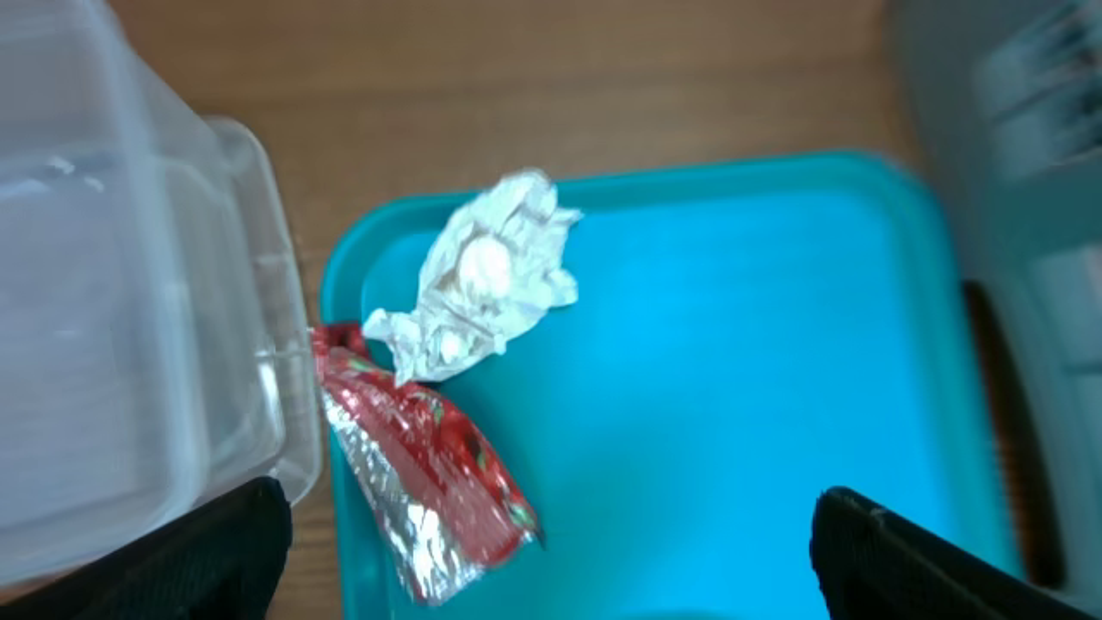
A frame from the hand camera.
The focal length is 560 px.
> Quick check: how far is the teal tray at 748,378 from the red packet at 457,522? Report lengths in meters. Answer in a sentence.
The distance separating the teal tray at 748,378 and the red packet at 457,522 is roughly 0.156 meters.
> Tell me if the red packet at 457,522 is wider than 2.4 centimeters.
yes
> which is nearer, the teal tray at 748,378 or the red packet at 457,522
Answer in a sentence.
The teal tray at 748,378 and the red packet at 457,522 differ in depth, and the closer of them is the red packet.
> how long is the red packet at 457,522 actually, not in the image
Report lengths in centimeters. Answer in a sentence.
The length of the red packet at 457,522 is about 12.7 centimeters.
